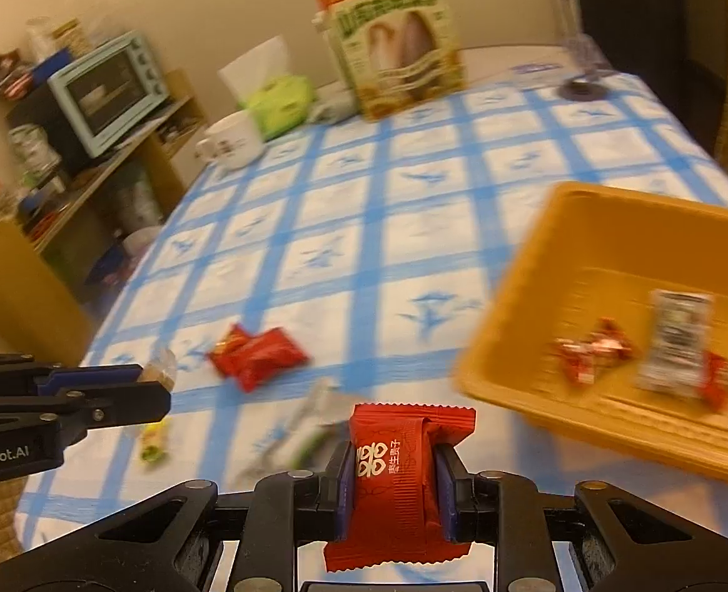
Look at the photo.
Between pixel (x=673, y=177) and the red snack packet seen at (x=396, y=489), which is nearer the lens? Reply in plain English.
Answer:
Looks like the red snack packet seen at (x=396, y=489).
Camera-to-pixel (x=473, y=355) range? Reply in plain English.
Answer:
Depth: 25 centimetres.
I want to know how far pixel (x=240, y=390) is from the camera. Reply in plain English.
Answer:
About 39 centimetres.
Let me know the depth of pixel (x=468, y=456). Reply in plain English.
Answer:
The depth is 28 centimetres.
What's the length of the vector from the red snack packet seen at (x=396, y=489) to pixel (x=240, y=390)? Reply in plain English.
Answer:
30 centimetres or so.
